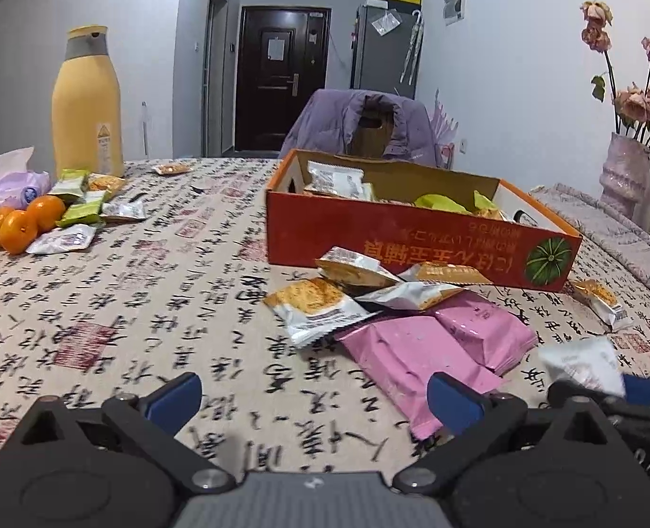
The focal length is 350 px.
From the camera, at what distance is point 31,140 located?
225.9 cm

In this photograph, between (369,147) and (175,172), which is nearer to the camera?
(175,172)

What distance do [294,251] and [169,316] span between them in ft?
0.41

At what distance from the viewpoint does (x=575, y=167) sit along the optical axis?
0.96 m

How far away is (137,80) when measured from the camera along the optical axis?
7.289 ft

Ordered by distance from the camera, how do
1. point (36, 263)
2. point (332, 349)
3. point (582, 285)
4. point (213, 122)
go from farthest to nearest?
point (213, 122), point (582, 285), point (36, 263), point (332, 349)

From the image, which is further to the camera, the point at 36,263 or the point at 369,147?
the point at 369,147

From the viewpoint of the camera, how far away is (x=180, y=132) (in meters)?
2.66

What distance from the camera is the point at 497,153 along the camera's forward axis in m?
1.50

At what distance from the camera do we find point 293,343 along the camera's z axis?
213mm

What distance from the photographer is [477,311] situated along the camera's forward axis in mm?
249

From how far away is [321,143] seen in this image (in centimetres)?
122.4

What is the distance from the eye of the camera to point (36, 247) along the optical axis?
0.993 ft

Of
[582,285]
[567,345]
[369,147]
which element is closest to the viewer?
[567,345]

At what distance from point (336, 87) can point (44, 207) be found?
4.63 m

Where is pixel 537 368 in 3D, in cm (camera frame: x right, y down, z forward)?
(16.1, 7.5, 22.4)

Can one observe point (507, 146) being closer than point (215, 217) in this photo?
No

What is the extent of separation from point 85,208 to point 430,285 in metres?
0.41

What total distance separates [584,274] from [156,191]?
2.116ft

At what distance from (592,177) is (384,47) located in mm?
2405

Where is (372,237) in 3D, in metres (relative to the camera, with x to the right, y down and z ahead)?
(0.042, -0.024, 0.307)

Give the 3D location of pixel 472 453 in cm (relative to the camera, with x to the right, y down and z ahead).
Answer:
(3.3, 4.1, 6.4)

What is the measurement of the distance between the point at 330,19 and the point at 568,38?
12.784 feet
